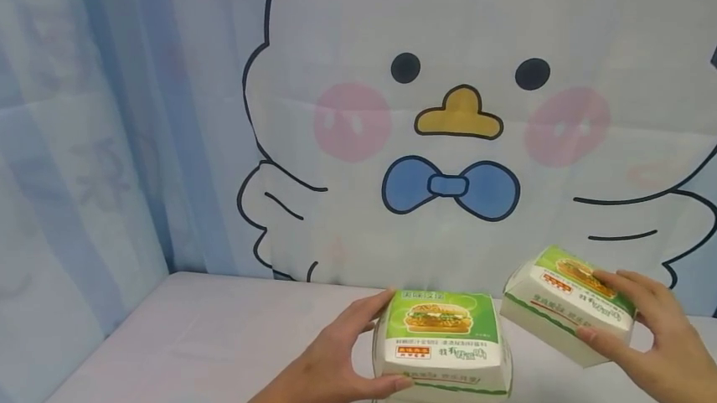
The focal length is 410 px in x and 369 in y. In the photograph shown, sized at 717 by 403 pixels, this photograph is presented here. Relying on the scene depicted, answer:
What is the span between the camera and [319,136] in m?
0.611

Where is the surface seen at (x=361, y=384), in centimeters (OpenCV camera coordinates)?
(0.3, 17.8, 34.2)

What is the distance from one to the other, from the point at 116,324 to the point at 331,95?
0.497 metres

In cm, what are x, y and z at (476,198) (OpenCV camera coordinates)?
(18.5, -0.4, 63.6)

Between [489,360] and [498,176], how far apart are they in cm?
34.5

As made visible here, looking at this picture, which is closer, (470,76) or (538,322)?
(538,322)

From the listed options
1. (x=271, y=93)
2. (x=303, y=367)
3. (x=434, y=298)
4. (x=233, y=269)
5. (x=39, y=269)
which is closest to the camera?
(x=303, y=367)

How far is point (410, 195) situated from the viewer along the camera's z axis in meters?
0.645

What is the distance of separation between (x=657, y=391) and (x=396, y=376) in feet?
0.717

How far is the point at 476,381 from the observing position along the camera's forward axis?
1.086ft

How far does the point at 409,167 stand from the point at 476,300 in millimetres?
290

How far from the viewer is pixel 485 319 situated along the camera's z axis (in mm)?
372

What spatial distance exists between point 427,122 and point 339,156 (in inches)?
5.48

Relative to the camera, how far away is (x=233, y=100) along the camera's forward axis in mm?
587

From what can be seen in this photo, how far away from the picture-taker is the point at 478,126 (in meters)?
0.594

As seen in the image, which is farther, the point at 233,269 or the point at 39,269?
the point at 233,269

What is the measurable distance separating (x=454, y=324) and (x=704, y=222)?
469mm

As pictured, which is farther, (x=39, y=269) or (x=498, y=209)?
(x=498, y=209)

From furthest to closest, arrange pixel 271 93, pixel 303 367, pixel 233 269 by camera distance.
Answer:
pixel 233 269, pixel 271 93, pixel 303 367

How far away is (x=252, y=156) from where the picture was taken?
0.642 metres

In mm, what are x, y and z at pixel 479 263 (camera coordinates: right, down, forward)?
(205, 115, 678)

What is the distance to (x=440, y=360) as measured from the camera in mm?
340

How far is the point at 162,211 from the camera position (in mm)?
731
